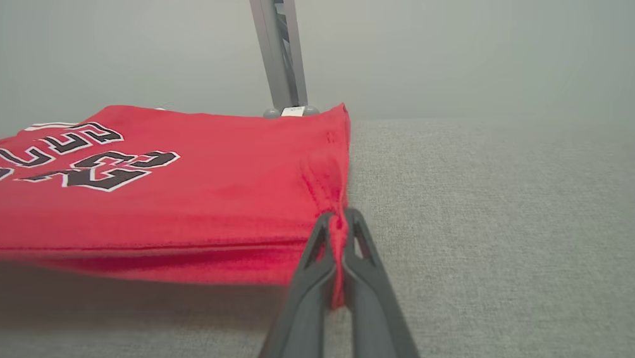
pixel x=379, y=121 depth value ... 32.5 cm
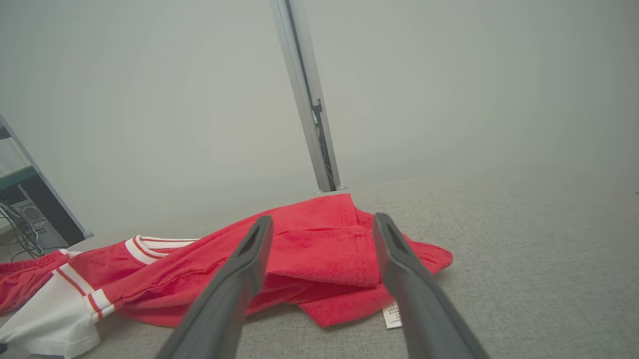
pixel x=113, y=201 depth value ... 84.8 cm
